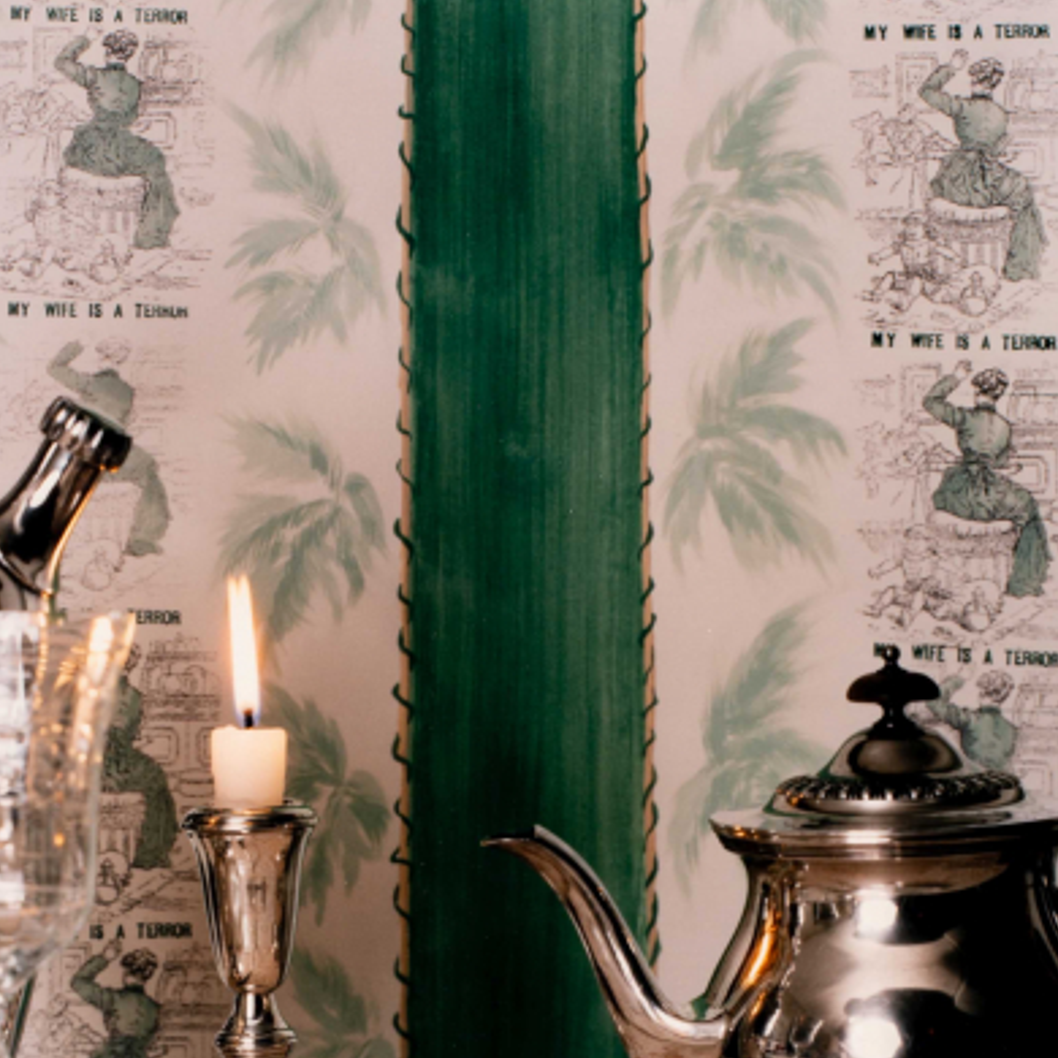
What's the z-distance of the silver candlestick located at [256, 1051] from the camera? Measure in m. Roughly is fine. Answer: I'd say 1.00 m.
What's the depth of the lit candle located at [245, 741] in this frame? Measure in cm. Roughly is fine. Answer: Somewhere near 100 cm.
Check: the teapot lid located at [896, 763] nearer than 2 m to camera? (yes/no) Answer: Yes.
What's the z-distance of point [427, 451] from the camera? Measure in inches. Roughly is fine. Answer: I'd estimate 47 in.
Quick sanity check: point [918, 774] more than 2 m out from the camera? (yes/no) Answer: No.
